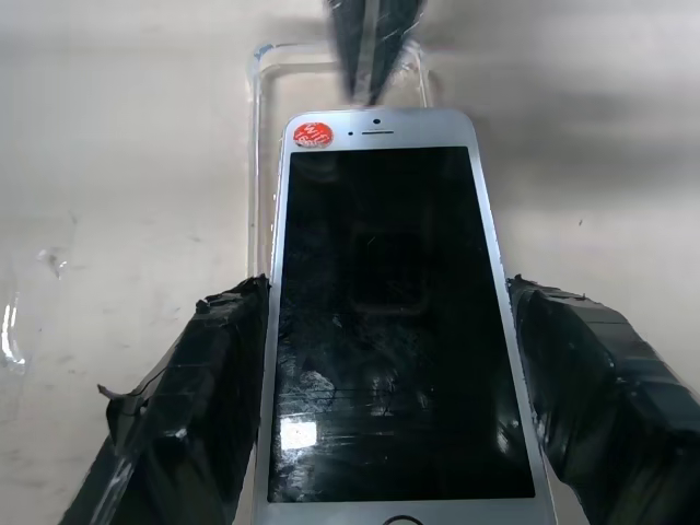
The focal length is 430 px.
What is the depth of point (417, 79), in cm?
15.1
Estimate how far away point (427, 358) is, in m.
0.091
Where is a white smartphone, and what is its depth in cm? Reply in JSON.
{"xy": [383, 329], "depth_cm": 9.4}
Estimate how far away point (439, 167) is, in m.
0.115
